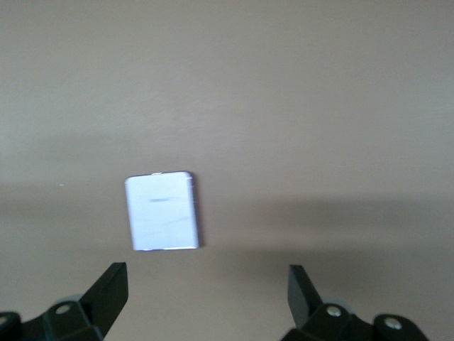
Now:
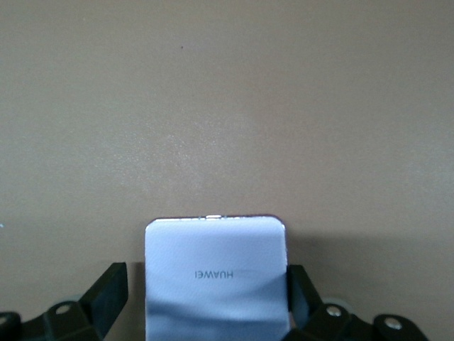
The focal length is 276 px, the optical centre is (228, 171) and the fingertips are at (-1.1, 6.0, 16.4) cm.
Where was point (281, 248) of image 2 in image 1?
[187, 187]
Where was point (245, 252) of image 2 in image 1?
[171, 190]
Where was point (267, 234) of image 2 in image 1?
[181, 180]
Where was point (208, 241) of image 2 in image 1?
[154, 185]
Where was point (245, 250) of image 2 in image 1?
[171, 189]
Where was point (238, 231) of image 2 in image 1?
[167, 180]
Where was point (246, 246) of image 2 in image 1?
[172, 187]
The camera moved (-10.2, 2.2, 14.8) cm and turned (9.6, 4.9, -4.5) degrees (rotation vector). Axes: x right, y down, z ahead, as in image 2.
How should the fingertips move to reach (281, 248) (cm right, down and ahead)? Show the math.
In image 1: (187, 187)
Lens distortion: small
With the camera's turn undone = (187, 187) rotated by (-9.6, -4.9, 4.5) degrees = (158, 231)
Parallax in x = 158 - 281 = -123 px
Pixels from centre = 158 - 228 = -70 px
Depth = (focal length · move right - pixels from centre · move ahead) / parallax = (276 · (-10.2) - (-70) · 14.8) / (-123) = (-2815.2 - (-1036)) / (-123) = -1779.2 / (-123) = 14.5 cm
Right of the camera = (x - centre x) · depth / focal length = (281 - 228) · 14.5 / 276 = 2.8 cm
Down from the camera = (y - centre y) · depth / focal length = (248 - 171) · 14.5 / 276 = 4.0 cm
Offset = (right, down, depth) - fingertips = (2.8, 4.0, 14.5) - (-1.1, 6.0, 16.4) = (3.9, -2.0, -1.9) cm
Between the fingers? no
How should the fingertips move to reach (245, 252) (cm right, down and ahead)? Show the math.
In image 1: (171, 190)
Lens distortion: small
With the camera's turn undone = (171, 190) rotated by (-9.6, -4.9, 4.5) degrees = (141, 233)
Parallax in x = 141 - 245 = -104 px
Pixels from centre = 141 - 228 = -87 px
Depth = (focal length · move right - pixels from centre · move ahead) / parallax = (276 · (-10.2) - (-87) · 14.8) / (-104) = (-2815.2 - (-1287.6)) / (-104) = -1527.6 / (-104) = 14.7 cm
Right of the camera = (x - centre x) · depth / focal length = (245 - 228) · 14.7 / 276 = 0.9 cm
Down from the camera = (y - centre y) · depth / focal length = (252 - 171) · 14.7 / 276 = 4.3 cm
Offset = (right, down, depth) - fingertips = (0.9, 4.3, 14.7) - (-1.1, 6.0, 16.4) = (2.0, -1.7, -1.7) cm
Between the fingers? no
